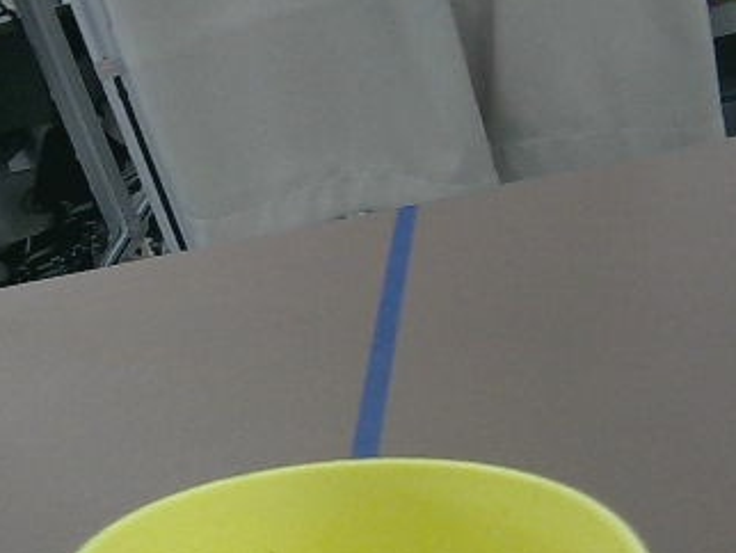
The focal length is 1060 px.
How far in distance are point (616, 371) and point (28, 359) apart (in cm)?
28.3

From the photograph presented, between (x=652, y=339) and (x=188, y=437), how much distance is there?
0.181 m

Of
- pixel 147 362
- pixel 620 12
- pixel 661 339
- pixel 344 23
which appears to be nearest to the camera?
pixel 661 339

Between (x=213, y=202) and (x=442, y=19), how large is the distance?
12.81 inches

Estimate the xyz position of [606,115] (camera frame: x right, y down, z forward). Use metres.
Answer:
(0.230, -0.156, 1.050)

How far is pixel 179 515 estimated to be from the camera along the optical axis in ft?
0.538

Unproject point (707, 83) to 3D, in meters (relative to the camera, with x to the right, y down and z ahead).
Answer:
(0.313, -0.179, 1.011)

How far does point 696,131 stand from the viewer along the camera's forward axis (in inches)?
40.70

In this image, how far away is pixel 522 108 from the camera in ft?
3.504

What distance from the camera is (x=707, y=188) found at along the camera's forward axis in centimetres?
47.7

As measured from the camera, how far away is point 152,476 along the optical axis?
40.4cm

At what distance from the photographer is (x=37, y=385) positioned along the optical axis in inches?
19.16

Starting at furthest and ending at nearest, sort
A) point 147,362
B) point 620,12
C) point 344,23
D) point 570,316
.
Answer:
1. point 344,23
2. point 620,12
3. point 147,362
4. point 570,316

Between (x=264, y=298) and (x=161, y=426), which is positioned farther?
(x=264, y=298)

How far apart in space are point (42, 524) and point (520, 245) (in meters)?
0.236

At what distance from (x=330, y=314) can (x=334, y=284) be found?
24 mm

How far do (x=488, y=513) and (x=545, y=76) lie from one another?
3.040 feet

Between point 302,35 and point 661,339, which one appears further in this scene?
point 302,35

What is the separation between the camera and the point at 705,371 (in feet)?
1.207

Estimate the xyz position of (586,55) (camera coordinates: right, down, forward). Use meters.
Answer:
(0.206, -0.209, 1.026)

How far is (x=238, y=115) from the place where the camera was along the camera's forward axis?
1135 mm

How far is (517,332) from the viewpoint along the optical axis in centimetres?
42.2

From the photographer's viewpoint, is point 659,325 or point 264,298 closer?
point 659,325
